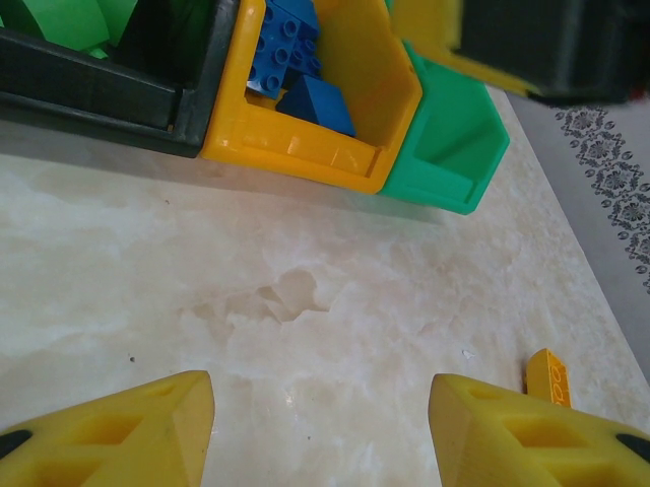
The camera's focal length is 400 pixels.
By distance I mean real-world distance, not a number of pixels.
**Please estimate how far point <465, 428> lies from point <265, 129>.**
0.154 meters

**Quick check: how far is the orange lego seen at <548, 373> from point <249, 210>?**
0.273 meters

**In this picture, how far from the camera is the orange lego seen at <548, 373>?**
0.318 meters

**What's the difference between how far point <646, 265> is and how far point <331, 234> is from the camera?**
0.369 meters

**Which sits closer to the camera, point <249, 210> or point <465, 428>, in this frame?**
point <465, 428>

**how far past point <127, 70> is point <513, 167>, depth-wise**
0.408 meters

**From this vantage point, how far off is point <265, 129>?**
0.188 meters

